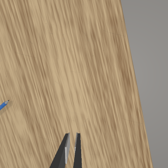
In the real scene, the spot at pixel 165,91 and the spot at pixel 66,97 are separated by 83.8 cm, point to point.
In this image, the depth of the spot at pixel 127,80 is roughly 26.8 cm.
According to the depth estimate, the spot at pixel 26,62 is 27.1 cm from the camera.
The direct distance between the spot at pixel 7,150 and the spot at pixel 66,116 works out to 14.9 cm.
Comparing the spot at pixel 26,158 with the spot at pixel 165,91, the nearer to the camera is the spot at pixel 26,158.
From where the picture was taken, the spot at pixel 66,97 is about 27.6 cm away.
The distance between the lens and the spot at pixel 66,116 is 28.0 cm.
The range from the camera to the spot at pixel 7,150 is 29.2 cm.
